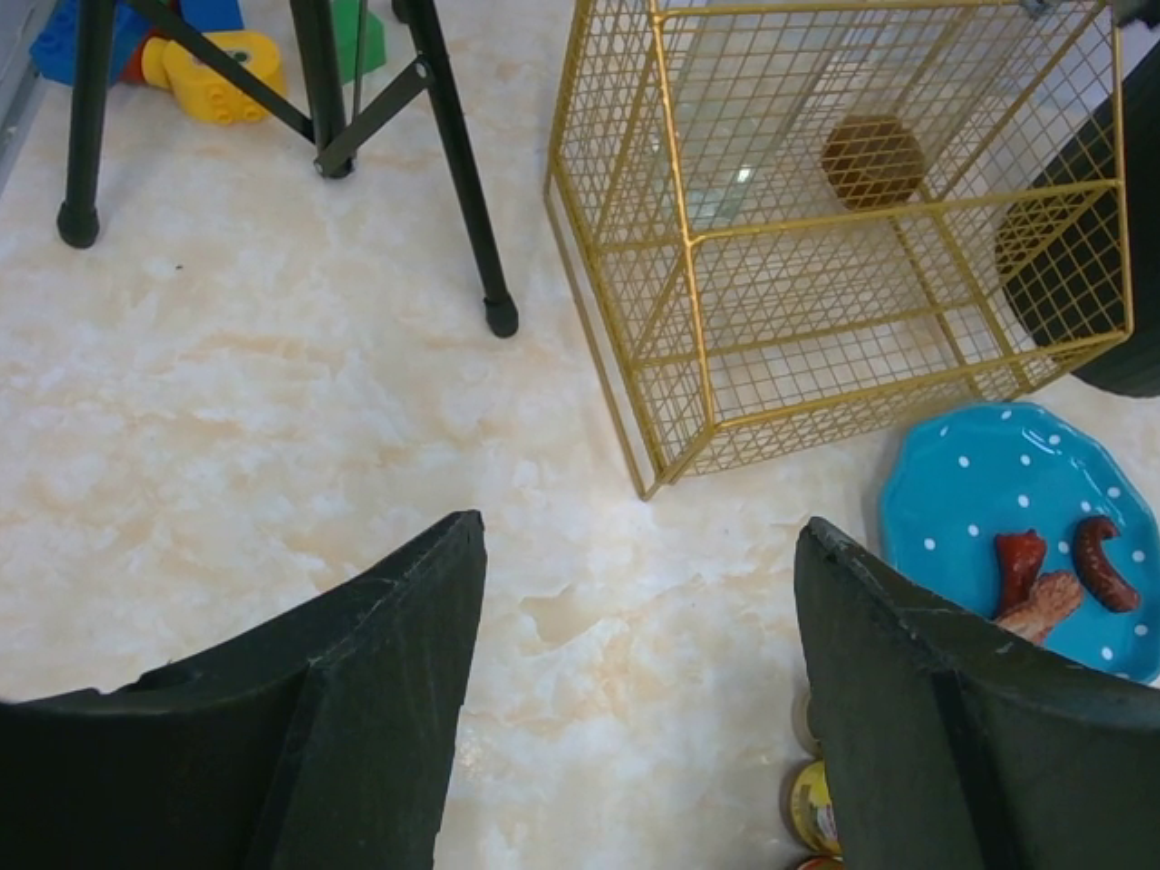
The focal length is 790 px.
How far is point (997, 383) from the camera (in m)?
0.503
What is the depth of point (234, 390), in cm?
41.4
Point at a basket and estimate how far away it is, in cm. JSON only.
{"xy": [825, 191], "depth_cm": 55.7}
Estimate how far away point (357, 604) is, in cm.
9.7
